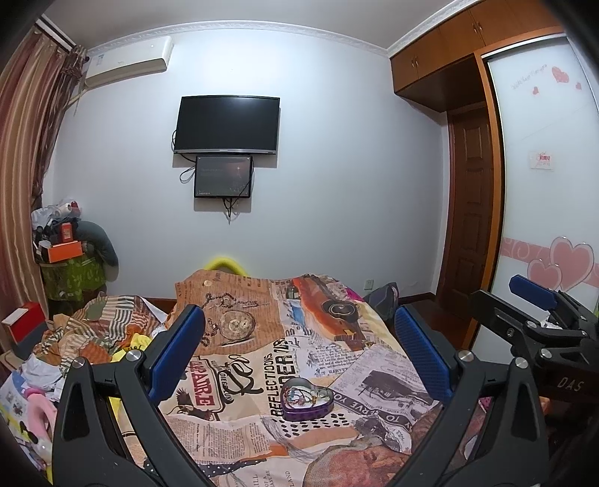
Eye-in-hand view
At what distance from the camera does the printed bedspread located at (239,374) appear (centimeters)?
45.6 centimeters from the camera.
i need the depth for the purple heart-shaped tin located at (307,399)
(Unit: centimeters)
Roughly 35.3 centimeters.
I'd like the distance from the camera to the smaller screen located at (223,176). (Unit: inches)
The camera is 56.5 inches from the smaller screen located at (223,176).
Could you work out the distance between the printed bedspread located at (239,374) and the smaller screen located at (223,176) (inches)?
roughly 50.4 inches
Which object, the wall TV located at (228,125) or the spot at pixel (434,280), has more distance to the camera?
The more distant is the spot at pixel (434,280).
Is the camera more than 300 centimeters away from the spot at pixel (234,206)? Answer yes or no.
no
